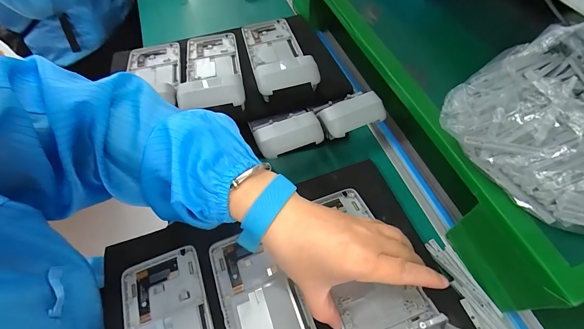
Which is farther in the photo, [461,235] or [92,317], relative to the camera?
[461,235]

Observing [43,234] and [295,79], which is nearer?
[43,234]

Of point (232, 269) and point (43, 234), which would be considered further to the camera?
point (232, 269)

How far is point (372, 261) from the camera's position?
0.722 ft

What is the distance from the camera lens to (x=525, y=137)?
253mm

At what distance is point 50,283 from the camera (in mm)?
227

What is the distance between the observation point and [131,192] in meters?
0.272

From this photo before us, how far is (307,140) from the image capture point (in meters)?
0.359

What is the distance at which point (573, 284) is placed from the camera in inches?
8.50

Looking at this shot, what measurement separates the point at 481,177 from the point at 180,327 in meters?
0.317

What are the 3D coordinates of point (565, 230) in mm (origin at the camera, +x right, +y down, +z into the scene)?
(215, 52, 233)

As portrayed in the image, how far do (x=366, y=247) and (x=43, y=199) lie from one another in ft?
0.849

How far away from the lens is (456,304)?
0.299 m

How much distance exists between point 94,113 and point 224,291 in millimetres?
202

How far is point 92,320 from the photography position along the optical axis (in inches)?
10.58

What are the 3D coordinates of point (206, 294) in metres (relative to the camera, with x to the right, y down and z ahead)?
(-0.088, 0.133, 0.304)

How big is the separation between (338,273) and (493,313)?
18.4 centimetres

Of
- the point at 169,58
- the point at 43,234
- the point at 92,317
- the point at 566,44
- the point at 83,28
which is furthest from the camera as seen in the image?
the point at 83,28

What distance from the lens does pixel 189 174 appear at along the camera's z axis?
0.228 metres

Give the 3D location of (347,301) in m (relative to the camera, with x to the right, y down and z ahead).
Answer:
(0.050, 0.123, 0.269)

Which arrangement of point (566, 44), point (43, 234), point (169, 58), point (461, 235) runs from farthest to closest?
point (169, 58)
point (461, 235)
point (566, 44)
point (43, 234)

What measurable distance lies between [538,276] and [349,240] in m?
0.148

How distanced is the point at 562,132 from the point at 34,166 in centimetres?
41.2
